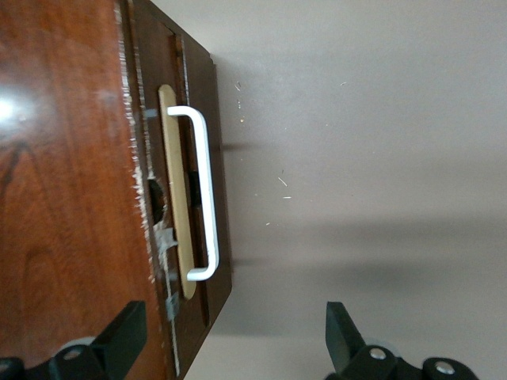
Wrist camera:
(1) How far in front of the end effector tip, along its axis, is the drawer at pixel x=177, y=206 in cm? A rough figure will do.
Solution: 12
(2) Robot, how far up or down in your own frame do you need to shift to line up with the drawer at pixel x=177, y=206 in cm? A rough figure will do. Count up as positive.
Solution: +4
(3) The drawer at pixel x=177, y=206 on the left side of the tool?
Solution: yep
